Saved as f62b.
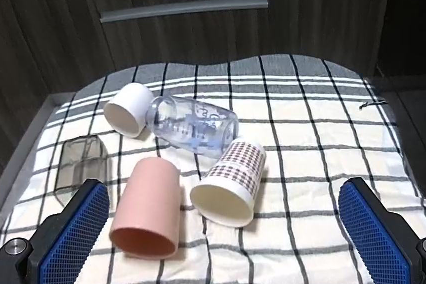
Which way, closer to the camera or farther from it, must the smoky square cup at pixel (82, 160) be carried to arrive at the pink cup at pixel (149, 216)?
closer
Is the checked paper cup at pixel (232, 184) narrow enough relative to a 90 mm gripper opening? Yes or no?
yes
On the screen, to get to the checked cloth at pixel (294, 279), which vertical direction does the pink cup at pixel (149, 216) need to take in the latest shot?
down
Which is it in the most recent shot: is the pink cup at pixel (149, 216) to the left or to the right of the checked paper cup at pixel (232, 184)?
left
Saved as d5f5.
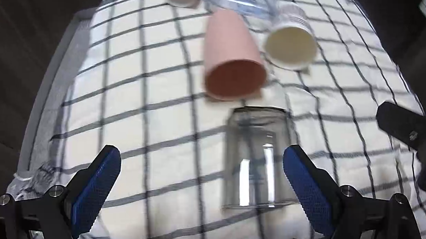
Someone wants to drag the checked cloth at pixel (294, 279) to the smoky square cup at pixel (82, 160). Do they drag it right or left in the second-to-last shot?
left
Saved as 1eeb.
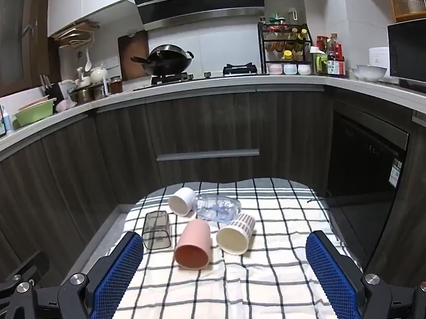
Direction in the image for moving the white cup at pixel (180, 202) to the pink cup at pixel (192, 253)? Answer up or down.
down
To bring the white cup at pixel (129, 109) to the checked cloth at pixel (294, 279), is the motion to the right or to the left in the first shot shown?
right
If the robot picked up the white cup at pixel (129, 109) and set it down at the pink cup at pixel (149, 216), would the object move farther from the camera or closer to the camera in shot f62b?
closer
